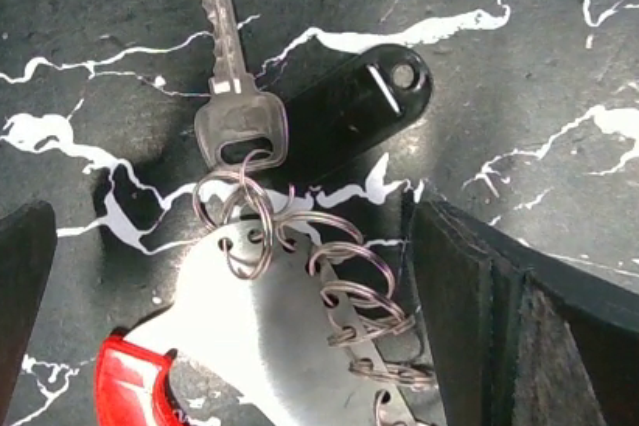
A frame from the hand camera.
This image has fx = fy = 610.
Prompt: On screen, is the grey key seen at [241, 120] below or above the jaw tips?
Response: above

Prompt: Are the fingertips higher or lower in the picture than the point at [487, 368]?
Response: higher

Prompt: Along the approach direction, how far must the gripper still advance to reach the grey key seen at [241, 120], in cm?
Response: 2.4 cm

